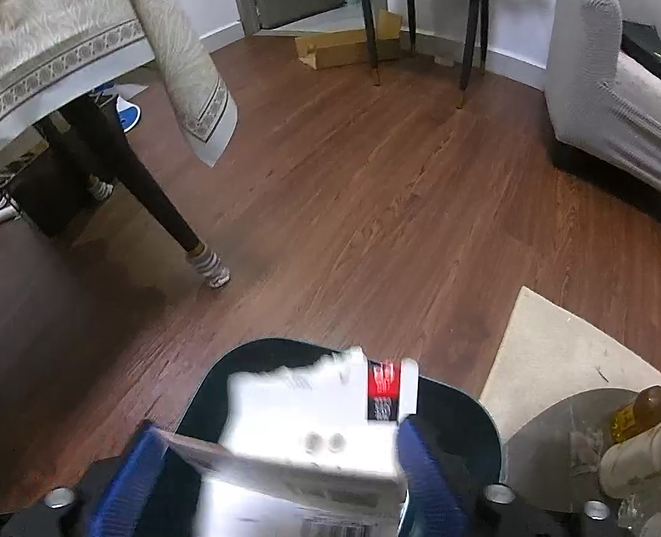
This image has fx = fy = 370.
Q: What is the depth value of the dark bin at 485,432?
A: It's about 8.7 inches away.
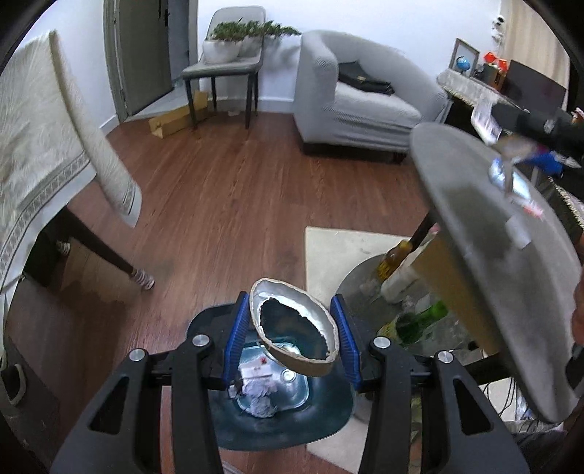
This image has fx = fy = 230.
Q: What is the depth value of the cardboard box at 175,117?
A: It's about 46.9 inches away.
